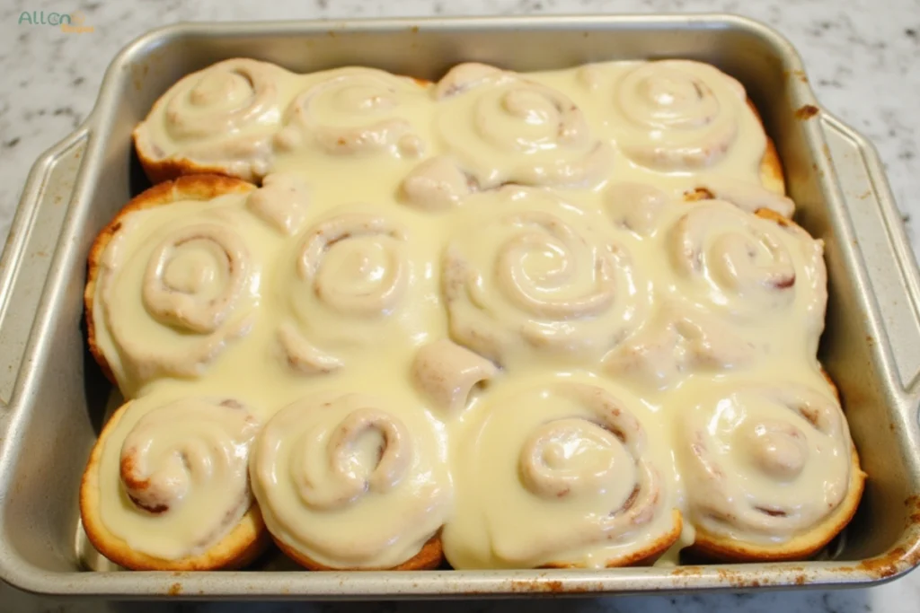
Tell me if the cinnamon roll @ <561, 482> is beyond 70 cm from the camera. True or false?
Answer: false
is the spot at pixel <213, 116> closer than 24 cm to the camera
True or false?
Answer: false
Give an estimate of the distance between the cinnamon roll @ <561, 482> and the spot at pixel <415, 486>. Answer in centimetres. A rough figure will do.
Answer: 6 cm
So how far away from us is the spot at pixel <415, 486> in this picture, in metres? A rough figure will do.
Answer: 0.43 m
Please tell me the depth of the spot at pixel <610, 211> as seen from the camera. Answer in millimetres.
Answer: 494 mm
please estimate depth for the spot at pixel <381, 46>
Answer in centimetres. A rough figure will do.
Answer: 56 cm
